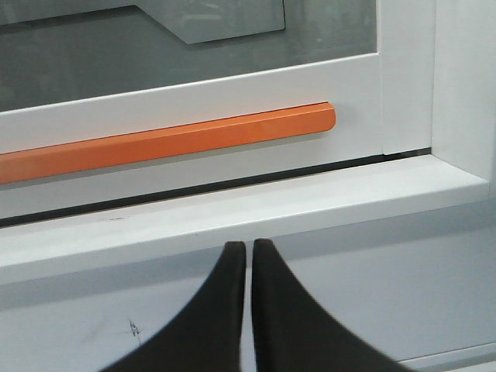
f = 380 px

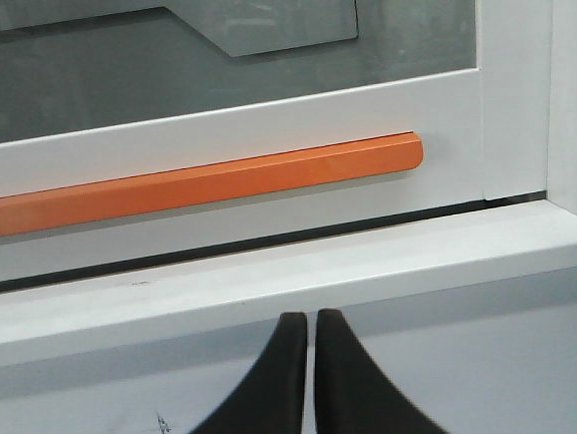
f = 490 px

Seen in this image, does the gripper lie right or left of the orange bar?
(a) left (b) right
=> b
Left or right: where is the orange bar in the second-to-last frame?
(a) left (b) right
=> a
